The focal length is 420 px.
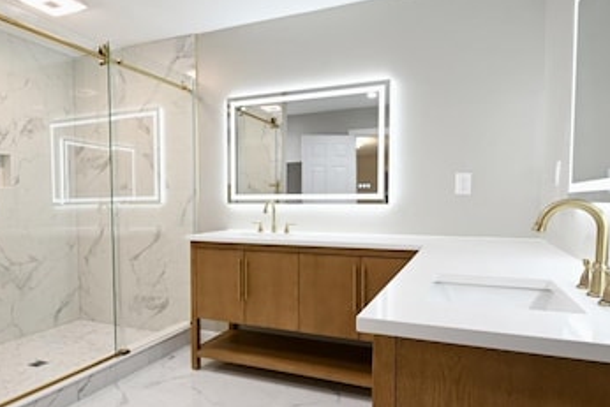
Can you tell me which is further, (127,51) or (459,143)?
(127,51)

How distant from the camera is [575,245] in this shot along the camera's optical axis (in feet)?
5.76

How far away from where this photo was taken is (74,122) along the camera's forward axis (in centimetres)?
296

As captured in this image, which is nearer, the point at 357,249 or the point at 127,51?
the point at 357,249

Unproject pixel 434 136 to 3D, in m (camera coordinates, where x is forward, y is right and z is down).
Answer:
(2.70, 0.76, -0.39)

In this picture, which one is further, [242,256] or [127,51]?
[127,51]

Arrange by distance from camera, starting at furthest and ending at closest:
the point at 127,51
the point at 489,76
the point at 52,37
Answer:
the point at 127,51, the point at 489,76, the point at 52,37

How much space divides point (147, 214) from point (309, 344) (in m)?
1.56

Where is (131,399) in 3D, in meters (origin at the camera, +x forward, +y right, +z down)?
(2.20, -0.97, 1.09)

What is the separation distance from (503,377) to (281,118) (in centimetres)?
239

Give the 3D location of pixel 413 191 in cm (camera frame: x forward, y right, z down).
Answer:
(274, 65, -6)

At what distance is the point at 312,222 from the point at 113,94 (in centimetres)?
163

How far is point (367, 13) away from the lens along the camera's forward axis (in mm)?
2826

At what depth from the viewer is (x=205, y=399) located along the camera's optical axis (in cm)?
225

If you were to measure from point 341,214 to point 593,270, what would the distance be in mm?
1820

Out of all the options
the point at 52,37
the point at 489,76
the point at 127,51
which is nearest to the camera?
the point at 52,37

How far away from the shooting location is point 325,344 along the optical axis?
282 cm

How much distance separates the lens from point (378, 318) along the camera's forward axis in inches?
35.8

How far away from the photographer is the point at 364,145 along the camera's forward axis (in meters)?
2.84

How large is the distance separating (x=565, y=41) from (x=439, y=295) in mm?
1360

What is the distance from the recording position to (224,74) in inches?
124

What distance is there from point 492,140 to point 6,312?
3.45 metres

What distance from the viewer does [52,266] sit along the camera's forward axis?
121 inches
